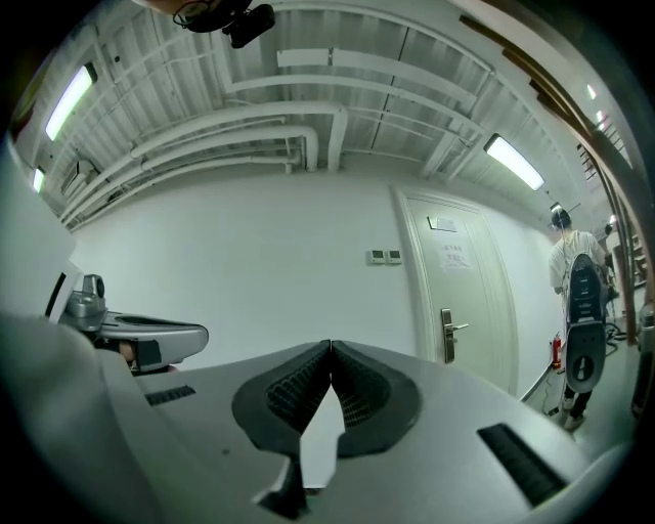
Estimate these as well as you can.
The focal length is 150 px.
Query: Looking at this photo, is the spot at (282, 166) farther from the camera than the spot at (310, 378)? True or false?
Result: true
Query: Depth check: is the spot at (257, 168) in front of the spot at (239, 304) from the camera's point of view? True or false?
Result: false
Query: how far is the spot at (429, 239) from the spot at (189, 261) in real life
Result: 165.8 cm
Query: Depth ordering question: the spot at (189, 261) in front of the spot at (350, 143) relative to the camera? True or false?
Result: true
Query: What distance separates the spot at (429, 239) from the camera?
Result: 102.9 cm
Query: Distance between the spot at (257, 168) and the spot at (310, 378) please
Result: 145.6 cm
